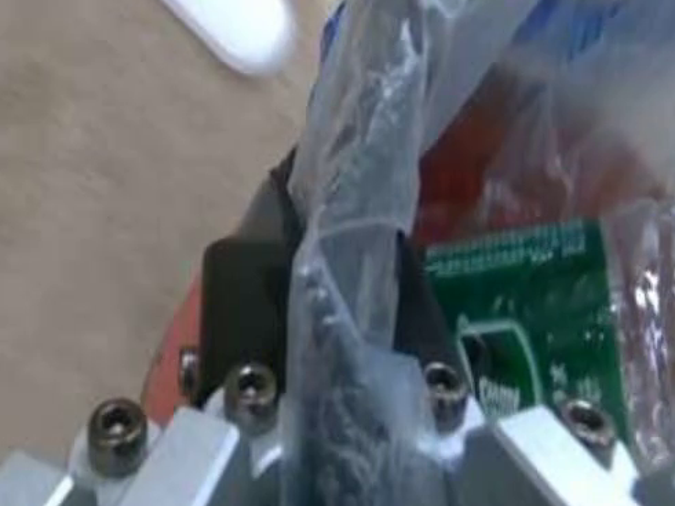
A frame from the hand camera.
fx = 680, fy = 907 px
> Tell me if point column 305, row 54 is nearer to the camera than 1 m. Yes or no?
Yes.
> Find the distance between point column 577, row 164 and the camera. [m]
0.196 m.
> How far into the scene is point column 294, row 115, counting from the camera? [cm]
55.7 cm.
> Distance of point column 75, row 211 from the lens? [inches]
17.2 in.
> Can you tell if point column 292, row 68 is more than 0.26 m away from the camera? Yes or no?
Yes.
